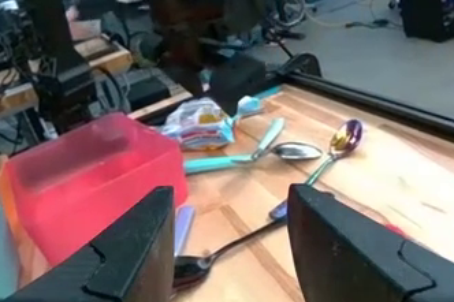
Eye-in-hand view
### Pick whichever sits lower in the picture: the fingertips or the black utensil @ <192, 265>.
The black utensil @ <192, 265> is lower in the picture.

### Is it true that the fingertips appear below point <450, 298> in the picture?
No.

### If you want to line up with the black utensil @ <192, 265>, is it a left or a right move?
I'd say left.

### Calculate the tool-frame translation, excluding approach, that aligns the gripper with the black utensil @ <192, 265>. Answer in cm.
Move 1.5 cm to the left and 18.9 cm down.

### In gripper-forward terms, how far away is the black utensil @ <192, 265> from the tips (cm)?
22.9 cm along the approach axis.

